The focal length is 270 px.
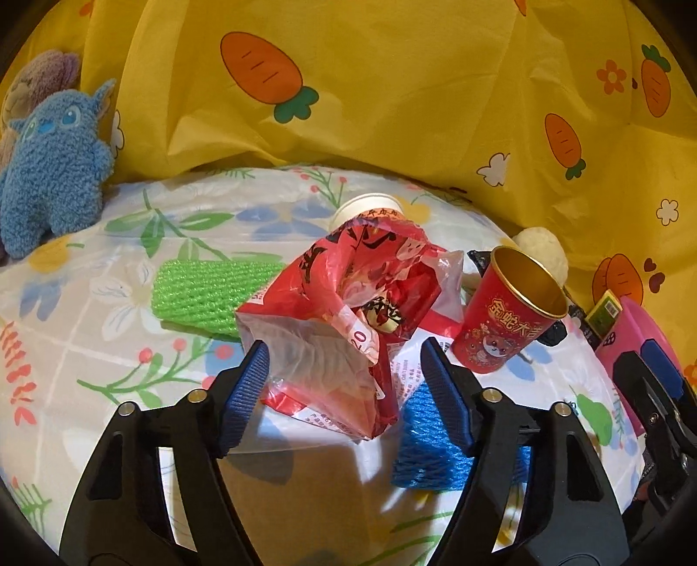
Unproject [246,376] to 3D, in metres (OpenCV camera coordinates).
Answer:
(-0.036, 0.036, 0.087)

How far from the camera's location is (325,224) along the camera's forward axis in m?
0.295

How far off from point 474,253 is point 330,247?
19.0 cm

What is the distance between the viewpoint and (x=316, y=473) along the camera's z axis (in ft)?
0.369

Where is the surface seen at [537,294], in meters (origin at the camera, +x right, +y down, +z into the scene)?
(0.156, 0.014, 0.173)

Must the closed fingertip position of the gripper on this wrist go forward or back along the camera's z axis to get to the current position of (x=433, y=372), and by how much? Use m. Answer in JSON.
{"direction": "back", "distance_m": 0.032}

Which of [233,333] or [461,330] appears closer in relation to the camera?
[233,333]

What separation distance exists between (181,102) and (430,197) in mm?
362

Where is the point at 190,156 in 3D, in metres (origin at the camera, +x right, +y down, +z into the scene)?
(-0.186, -0.146, 0.256)

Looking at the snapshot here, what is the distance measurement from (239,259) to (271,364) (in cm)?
12.0

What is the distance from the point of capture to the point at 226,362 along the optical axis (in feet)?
0.493

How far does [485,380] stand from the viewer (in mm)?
180

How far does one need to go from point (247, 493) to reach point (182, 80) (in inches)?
14.43

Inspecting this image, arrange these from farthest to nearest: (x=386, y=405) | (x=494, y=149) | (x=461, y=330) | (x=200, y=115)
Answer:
(x=494, y=149) → (x=200, y=115) → (x=461, y=330) → (x=386, y=405)

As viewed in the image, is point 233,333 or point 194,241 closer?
point 233,333

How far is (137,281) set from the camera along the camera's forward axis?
0.566ft

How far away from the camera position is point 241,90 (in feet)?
0.893

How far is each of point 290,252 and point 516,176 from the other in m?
0.397

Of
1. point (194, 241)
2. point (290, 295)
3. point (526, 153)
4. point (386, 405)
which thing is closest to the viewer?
point (386, 405)

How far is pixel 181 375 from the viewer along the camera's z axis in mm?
134

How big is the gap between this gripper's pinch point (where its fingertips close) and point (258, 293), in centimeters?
5.2

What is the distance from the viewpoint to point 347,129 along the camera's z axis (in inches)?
12.67

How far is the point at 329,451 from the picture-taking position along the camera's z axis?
0.407ft

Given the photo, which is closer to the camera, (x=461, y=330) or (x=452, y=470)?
(x=452, y=470)

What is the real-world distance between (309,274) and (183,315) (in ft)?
0.342

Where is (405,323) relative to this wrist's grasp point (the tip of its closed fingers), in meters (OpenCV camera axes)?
(0.031, -0.011, 0.002)

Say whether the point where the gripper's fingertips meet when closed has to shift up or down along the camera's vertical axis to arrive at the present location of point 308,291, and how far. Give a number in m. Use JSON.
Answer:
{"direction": "up", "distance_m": 0.030}
